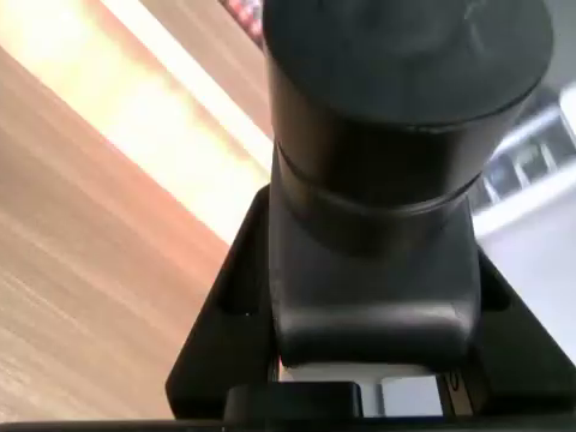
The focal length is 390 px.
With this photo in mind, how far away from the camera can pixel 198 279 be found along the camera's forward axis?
609 mm

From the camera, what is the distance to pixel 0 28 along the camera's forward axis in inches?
19.91

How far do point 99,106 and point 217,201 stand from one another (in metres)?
0.217

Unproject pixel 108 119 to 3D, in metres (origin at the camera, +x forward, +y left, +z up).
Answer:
(0.576, 0.257, 0.139)

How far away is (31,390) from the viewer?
38.1 cm

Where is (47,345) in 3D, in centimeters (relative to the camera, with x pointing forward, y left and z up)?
(40.7, 24.2, -13.1)

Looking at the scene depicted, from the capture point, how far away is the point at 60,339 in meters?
0.418

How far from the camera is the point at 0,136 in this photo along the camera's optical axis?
46.5 cm

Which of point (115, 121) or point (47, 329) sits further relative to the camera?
point (115, 121)

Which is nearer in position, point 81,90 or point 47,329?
point 47,329

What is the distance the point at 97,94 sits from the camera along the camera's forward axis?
0.555 metres

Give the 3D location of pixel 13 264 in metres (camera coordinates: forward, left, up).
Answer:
(0.414, 0.280, -0.050)

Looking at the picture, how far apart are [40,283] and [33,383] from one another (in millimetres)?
99

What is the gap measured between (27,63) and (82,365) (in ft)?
1.296

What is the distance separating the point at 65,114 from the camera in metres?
0.552

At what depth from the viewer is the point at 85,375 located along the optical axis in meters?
0.421

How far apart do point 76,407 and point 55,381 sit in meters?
0.034

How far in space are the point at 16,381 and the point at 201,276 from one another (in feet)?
0.898

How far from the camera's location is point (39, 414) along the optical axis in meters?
0.374

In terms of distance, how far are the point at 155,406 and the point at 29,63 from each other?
1.530ft

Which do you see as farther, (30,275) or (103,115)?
(103,115)
